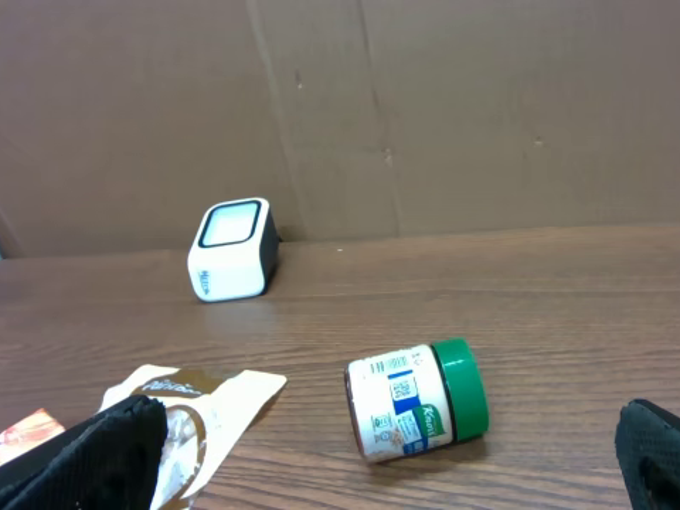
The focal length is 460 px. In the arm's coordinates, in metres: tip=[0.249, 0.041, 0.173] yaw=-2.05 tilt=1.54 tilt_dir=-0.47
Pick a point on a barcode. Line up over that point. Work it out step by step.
Barcode: at (393, 363)
Spot straight below the gripper: below the image
Gap right in the image ≈ -0.024 m
Gap up in the image ≈ 0.168 m
Image right, in the arm's axes = (cos(yaw), sin(yaw)) = (cos(-2.05), sin(-2.05)) = (-0.461, -0.887)
Image up, in the arm's axes = (-sin(yaw), cos(yaw)) = (0.887, -0.461)
Move = gap right × image right + gap up × image up = -0.024 × (-0.461, -0.887) + 0.168 × (0.887, -0.461) = (0.160, -0.056) m
Target = tip + move = (0.249, 0.041) + (0.160, -0.056) = (0.409, -0.015) m
Distance to move = √(0.160² + (-0.056)²) = 0.170 m
Already lined up (within 0.02 m)? 0.170 ≥ 0.02, so no
